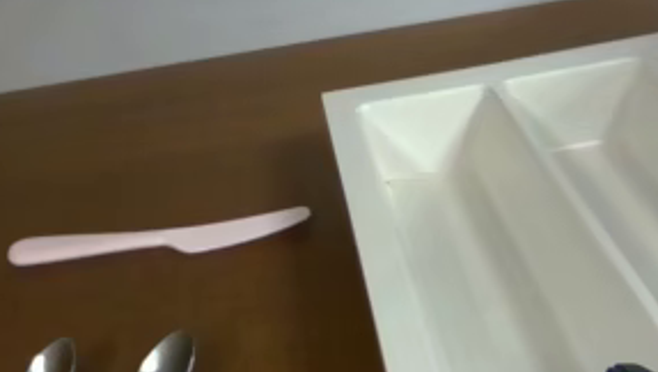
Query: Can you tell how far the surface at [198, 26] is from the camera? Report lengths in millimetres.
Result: 608 mm or so.
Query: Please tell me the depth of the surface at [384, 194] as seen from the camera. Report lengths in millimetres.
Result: Around 355 mm.
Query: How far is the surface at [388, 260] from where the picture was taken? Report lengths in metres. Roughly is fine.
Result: The depth is 0.31 m.
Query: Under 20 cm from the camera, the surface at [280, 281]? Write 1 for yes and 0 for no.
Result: 0
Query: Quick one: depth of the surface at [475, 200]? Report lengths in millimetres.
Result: About 412 mm from the camera.
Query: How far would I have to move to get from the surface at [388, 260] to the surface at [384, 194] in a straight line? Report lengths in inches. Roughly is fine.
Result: The distance is about 2 in.
